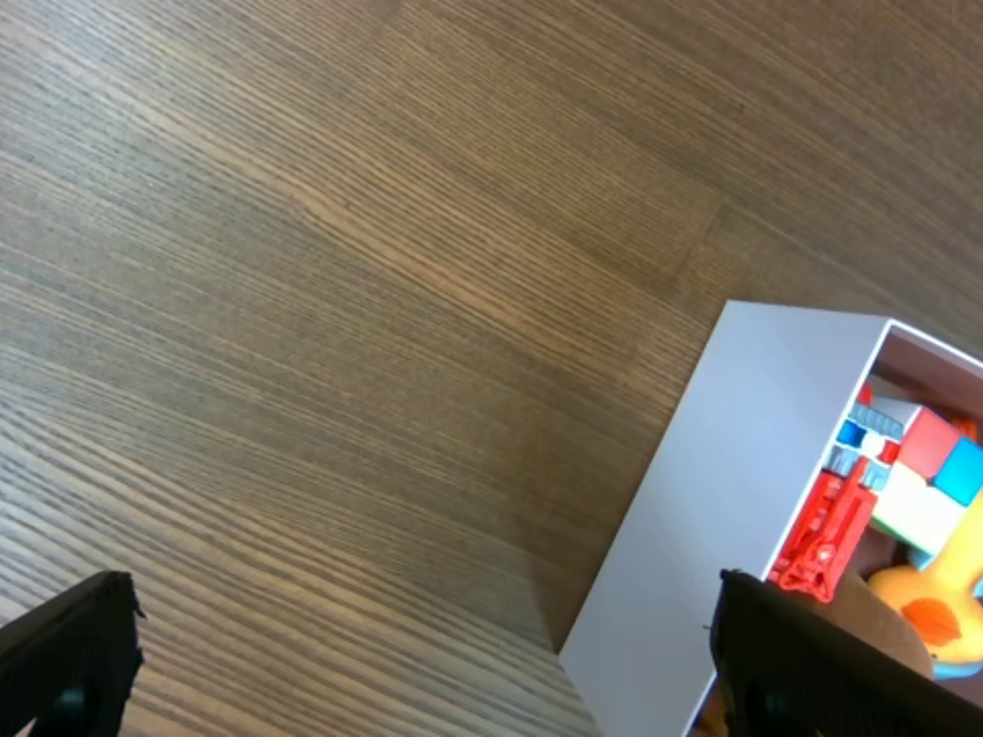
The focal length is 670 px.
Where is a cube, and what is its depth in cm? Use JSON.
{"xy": [967, 469], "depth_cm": 27.9}
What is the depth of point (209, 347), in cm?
27.2
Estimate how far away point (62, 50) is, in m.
0.246
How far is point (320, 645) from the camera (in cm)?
30.1
